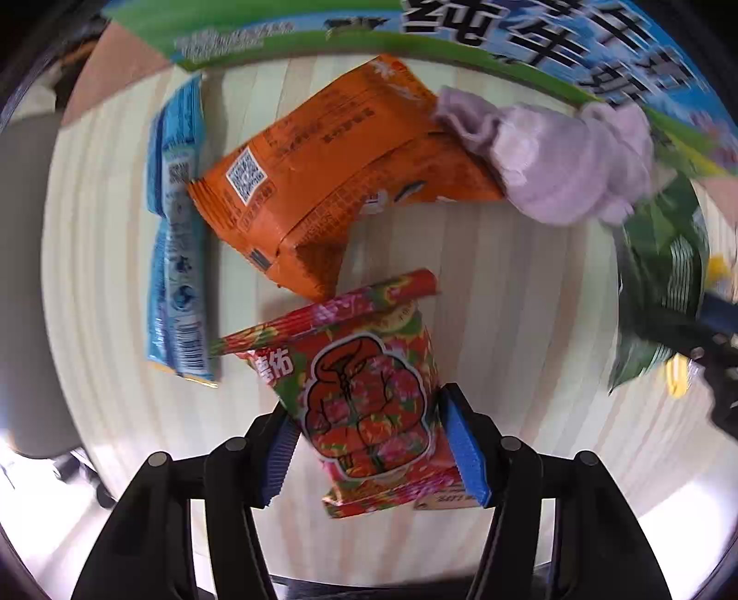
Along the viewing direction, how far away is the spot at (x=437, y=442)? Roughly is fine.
10cm
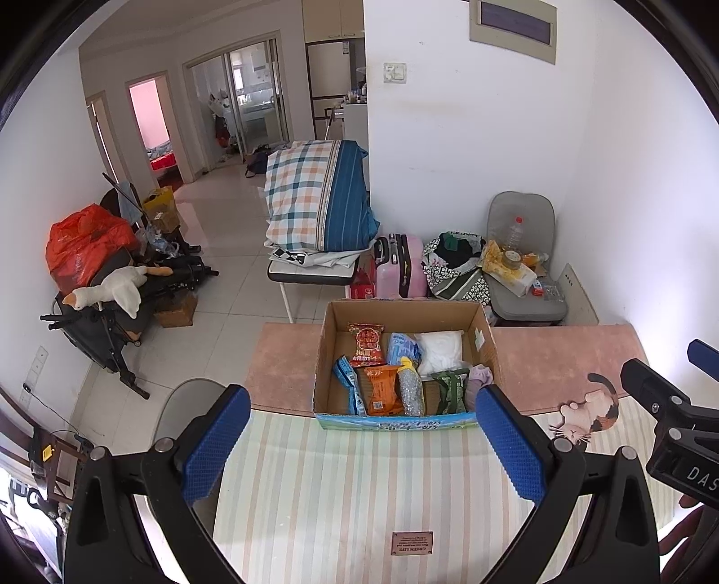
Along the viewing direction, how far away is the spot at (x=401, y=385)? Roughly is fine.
51cm
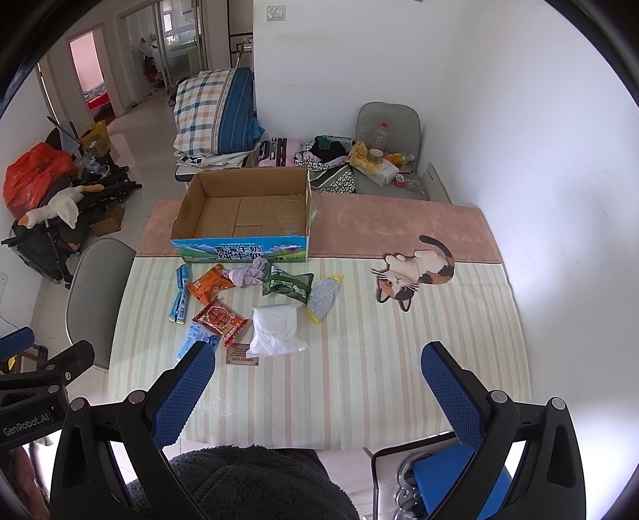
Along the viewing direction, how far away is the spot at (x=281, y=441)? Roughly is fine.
41cm
